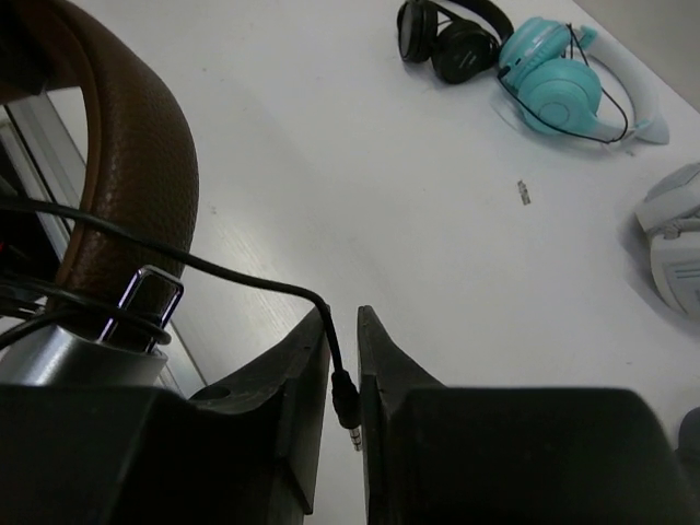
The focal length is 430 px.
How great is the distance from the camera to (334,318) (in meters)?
0.40

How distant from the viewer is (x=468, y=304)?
0.42 meters

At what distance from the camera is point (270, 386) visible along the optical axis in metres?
0.08

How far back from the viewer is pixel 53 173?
428 mm

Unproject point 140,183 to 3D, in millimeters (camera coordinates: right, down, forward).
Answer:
(-50, -17, 96)

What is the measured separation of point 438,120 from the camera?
20.07 inches

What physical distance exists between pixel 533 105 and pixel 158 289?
0.49 m

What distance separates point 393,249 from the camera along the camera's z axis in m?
0.43

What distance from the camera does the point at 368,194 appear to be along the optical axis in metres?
0.46

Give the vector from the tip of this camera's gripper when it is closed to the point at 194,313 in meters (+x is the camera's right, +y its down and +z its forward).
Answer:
(-0.144, 0.030, 0.238)

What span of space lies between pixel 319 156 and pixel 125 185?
1.276 feet

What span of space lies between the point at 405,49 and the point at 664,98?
1.192 feet

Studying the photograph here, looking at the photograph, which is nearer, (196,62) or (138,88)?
(138,88)

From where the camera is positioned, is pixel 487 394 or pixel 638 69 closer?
pixel 487 394

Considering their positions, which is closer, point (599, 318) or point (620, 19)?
point (599, 318)

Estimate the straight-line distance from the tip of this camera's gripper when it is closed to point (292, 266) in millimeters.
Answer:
273

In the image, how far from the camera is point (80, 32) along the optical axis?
10.2 cm

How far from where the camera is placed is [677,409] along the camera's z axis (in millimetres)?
404

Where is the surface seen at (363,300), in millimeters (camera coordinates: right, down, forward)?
(4, 39, 411)

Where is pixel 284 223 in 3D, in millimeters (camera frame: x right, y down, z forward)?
(-75, -36, 433)

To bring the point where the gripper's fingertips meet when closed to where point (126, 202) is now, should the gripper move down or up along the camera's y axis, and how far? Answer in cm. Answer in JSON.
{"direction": "up", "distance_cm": 3.1}

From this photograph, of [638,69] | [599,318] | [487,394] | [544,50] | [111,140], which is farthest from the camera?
[638,69]

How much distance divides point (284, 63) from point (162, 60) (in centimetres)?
14.1

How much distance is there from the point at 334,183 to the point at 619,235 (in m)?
0.32

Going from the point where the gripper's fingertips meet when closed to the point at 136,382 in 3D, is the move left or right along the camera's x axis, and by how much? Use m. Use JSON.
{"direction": "left", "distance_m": 0.044}

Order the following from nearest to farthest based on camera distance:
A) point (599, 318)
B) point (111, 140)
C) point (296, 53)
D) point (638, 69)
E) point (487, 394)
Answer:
point (487, 394)
point (111, 140)
point (599, 318)
point (296, 53)
point (638, 69)

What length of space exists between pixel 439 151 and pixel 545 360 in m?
0.25
